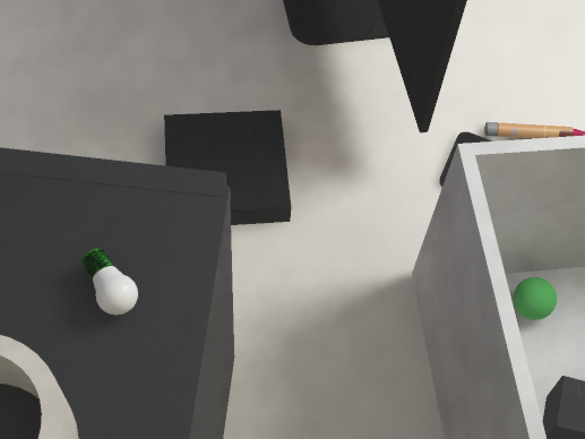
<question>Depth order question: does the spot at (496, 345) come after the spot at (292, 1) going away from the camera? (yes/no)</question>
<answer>No</answer>
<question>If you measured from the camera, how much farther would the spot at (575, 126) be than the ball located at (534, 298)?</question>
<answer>14.8 centimetres</answer>
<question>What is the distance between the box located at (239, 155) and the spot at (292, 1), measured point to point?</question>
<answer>22.7 centimetres</answer>
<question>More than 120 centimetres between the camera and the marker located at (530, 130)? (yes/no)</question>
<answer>No</answer>
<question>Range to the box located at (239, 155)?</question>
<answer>89.1 centimetres</answer>
